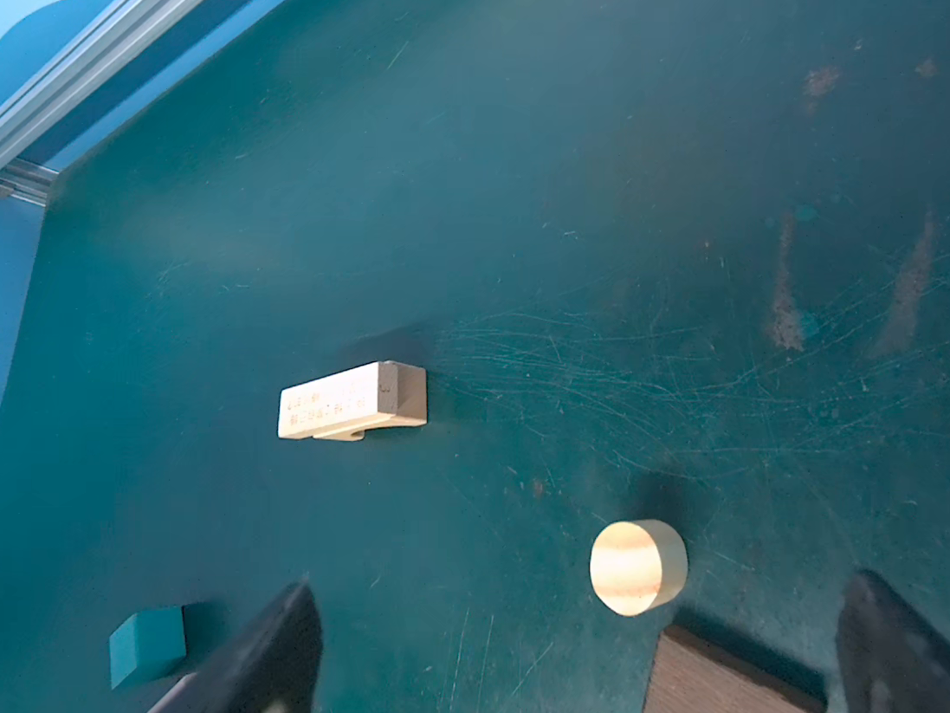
Q1. is the tan short cylinder thinner than 10 cm across
Reply YES or NO.
A1. YES

Q2. Distance of the dark brown wooden brick from the lens? Tell me briefly.
A2. The camera is separated from the dark brown wooden brick by 21.0 cm.

Q3. What's the depth to the tan short cylinder? Tell me briefly.
A3. Looking through the camera, the tan short cylinder is about 22.1 cm away.

